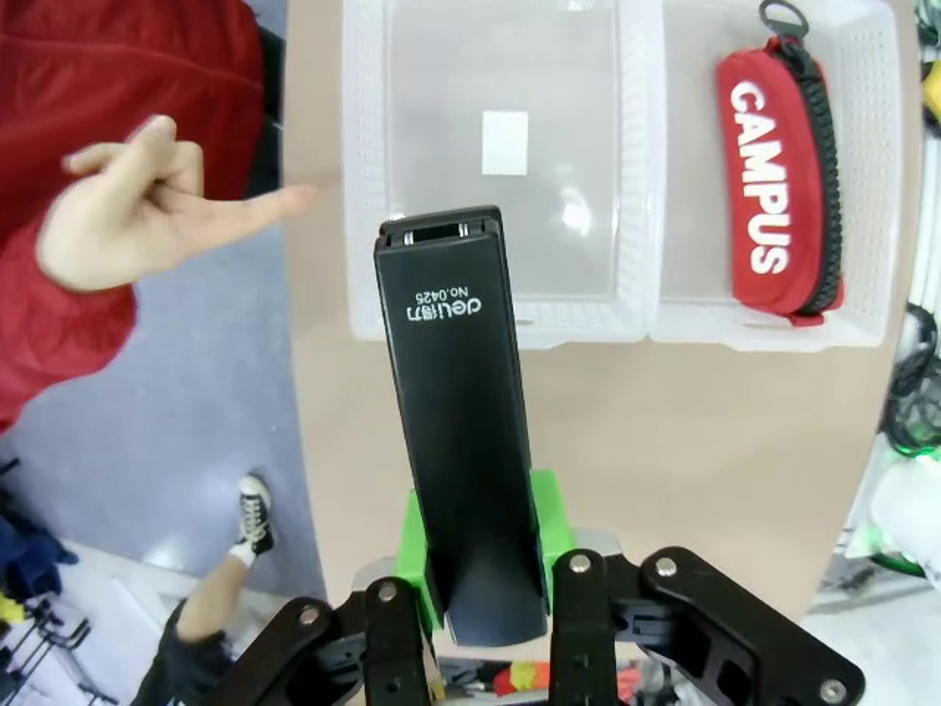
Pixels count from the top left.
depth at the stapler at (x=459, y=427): 11.7cm.
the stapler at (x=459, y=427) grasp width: 2.7cm.
